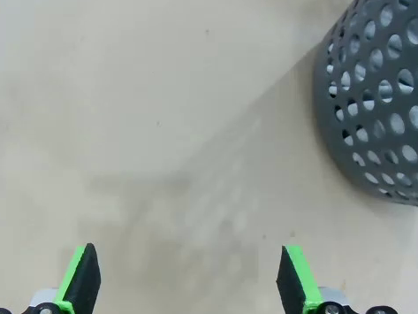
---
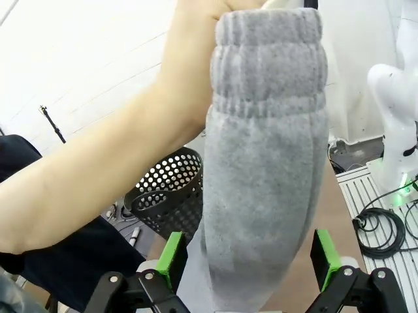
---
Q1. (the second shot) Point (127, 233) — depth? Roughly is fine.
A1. Approximately 223 centimetres.

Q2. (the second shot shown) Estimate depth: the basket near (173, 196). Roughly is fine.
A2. 53 centimetres.

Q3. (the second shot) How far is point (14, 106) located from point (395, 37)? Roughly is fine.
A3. It's about 388 centimetres.

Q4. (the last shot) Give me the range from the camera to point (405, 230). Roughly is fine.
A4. I'd say 50 centimetres.

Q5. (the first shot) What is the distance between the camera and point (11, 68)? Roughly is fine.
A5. Estimated at 23 centimetres.

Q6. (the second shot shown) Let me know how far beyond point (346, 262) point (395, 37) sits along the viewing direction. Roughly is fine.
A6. Just about 113 centimetres.

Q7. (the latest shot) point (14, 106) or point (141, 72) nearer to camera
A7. Point (141, 72) is nearer the lens.

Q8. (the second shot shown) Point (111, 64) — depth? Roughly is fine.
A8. The camera is 174 centimetres from point (111, 64).

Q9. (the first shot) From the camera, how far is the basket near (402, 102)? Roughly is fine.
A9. The depth is 17 centimetres.

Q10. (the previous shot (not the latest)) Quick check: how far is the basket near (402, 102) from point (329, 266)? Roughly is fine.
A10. Around 17 centimetres, point to point.

